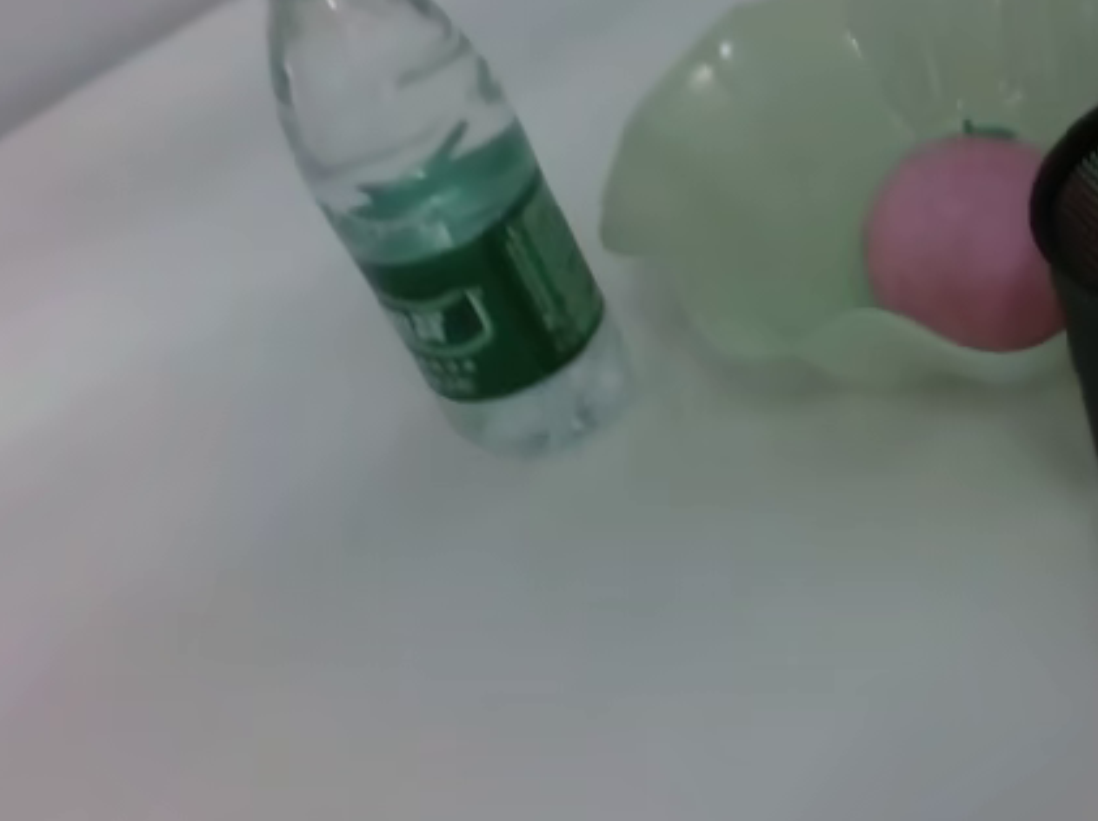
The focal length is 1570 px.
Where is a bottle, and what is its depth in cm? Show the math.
Pixel: (434, 204)
Endpoints: (322, 209), (509, 105)
Size in the image = √((509 − 322)² + (209 − 105)²) = 214 px
Actual size ≈ 5.7 cm
Distance from the camera = focal length × actual size / size in the image = 1570 × 5.7 / 214 = 41.8 cm
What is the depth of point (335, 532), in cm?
48.1
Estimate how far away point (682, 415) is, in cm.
47.2
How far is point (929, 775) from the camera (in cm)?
35.2
